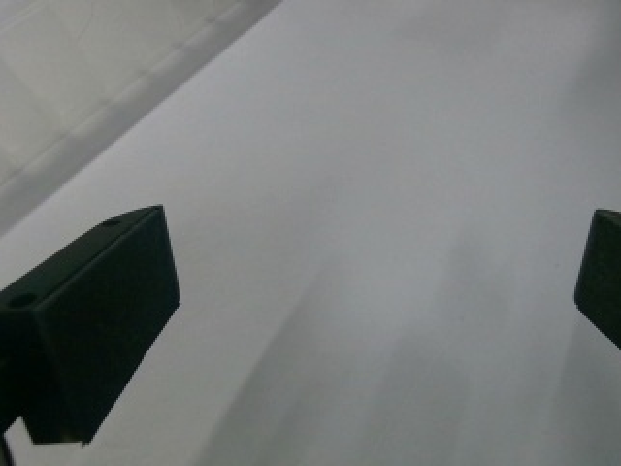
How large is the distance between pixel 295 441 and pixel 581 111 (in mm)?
172

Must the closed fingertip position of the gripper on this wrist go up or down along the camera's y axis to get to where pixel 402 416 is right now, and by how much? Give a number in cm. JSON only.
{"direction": "down", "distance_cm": 5.0}

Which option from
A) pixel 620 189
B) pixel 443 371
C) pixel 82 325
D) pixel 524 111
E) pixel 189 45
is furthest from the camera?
pixel 189 45

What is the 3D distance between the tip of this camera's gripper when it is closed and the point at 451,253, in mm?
45

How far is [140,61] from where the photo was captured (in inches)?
8.35

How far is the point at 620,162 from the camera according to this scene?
154mm

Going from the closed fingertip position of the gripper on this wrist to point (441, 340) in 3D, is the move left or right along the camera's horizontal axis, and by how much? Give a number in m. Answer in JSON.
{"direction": "right", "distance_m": 0.021}

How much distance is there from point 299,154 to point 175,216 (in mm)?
55

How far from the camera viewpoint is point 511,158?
162 mm

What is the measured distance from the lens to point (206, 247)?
6.22 inches

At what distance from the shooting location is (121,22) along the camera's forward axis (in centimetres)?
19.3

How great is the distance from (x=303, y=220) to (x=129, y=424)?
85 mm

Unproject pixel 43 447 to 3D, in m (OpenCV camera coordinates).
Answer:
(-0.066, 0.053, 0.110)

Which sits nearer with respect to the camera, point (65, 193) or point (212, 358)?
point (212, 358)

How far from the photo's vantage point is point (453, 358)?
124 mm

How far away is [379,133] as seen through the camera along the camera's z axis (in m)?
0.178

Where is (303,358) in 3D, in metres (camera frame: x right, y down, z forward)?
(-0.002, 0.039, 0.131)

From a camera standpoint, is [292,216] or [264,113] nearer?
[292,216]

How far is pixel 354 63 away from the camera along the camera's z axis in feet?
0.673

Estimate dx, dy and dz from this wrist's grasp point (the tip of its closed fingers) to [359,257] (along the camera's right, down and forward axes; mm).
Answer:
(-2, 6, 37)

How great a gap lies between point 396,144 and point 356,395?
0.101m

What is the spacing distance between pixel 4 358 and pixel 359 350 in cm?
9.1

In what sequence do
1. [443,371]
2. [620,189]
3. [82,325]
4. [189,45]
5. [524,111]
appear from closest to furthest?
1. [82,325]
2. [443,371]
3. [620,189]
4. [524,111]
5. [189,45]

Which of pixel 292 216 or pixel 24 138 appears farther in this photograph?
pixel 24 138

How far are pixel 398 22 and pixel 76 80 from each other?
0.514 feet

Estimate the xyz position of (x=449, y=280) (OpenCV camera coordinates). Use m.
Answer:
(0.047, 0.016, 0.138)

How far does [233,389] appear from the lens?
129 millimetres
